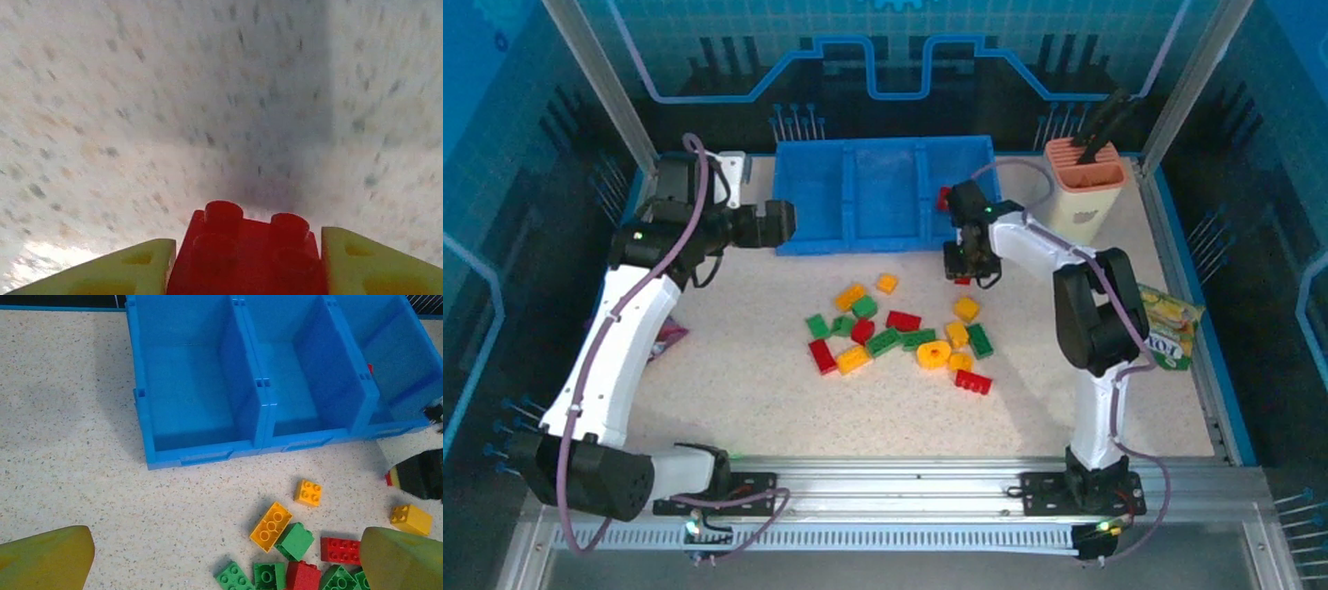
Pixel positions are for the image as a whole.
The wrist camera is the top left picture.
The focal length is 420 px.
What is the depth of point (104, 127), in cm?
12.5
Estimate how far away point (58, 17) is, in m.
0.120
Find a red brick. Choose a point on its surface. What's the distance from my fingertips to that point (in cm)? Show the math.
Where the fingertips would meet: pixel (244, 256), depth ≈ 9.3 cm
Red brick: pixel (242, 278), depth ≈ 6.8 cm
Forward = object depth - fingertip depth = 6.8 - 9.3 = -2.5 cm
Right of the fingertips ≈ -0.1 cm
Down from the fingertips ≈ -0.5 cm
Straight-line distance = sqrt(forward^2 + right^2 + down^2) = sqrt((-2.5)^2 + (-0.1)^2 + (-0.5)^2) = 2.6 cm
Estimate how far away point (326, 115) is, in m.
0.120
